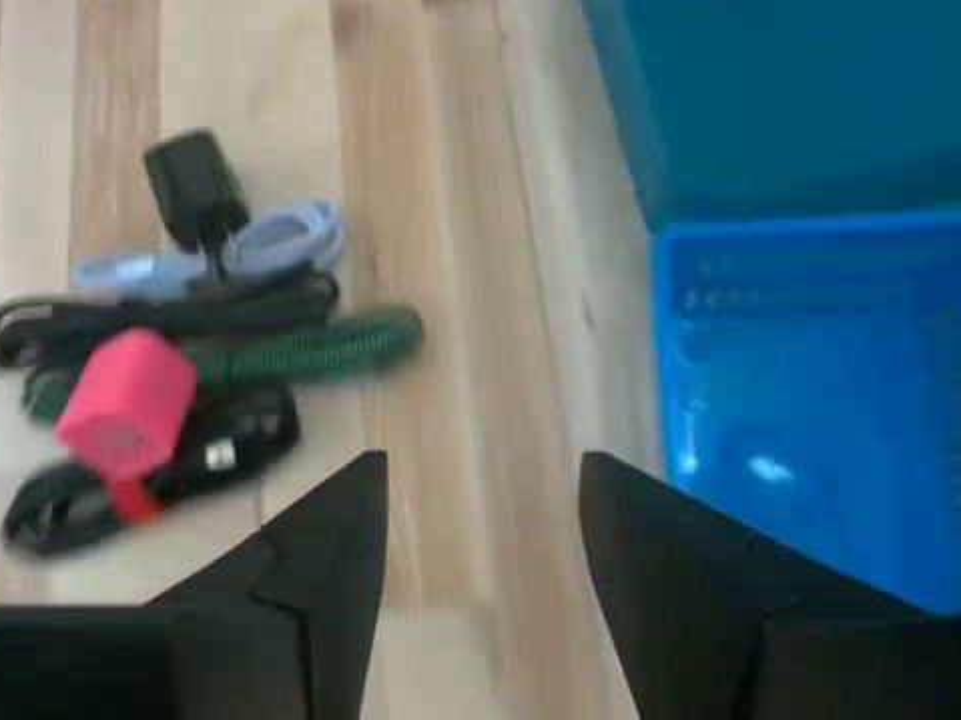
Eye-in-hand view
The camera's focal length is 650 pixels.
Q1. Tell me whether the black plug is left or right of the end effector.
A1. left

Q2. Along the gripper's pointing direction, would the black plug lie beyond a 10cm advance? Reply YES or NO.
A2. YES

